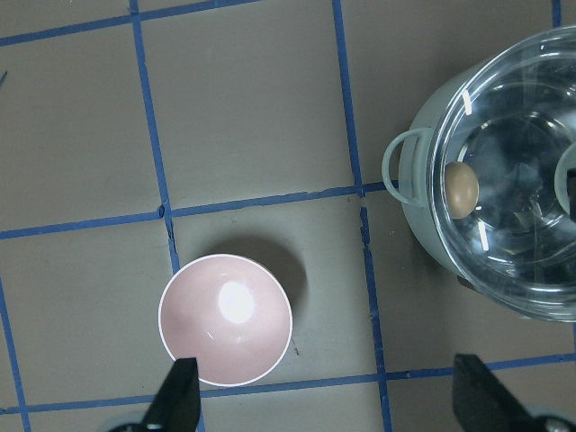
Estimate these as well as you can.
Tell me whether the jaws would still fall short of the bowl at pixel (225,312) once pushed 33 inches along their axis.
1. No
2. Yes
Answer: 1. No
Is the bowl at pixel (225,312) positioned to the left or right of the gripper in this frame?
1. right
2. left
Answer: 2. left
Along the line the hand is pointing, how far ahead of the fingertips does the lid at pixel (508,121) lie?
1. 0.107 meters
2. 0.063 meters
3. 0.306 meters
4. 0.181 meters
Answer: 3. 0.306 meters
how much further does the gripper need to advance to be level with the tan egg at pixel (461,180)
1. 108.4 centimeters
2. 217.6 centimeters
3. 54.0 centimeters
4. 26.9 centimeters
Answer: 4. 26.9 centimeters
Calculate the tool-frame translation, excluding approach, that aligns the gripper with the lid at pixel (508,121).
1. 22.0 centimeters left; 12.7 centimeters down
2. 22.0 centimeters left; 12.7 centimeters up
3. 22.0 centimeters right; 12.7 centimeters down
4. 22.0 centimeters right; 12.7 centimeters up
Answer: 4. 22.0 centimeters right; 12.7 centimeters up
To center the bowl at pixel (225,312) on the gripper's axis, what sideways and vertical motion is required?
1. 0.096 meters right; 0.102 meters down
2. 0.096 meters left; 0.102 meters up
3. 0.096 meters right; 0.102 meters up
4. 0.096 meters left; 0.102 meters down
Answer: 4. 0.096 meters left; 0.102 meters down
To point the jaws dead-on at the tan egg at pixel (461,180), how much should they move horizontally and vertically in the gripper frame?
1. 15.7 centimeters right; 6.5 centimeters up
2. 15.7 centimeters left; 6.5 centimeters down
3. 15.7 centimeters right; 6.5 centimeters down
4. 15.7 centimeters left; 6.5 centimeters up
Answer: 1. 15.7 centimeters right; 6.5 centimeters up
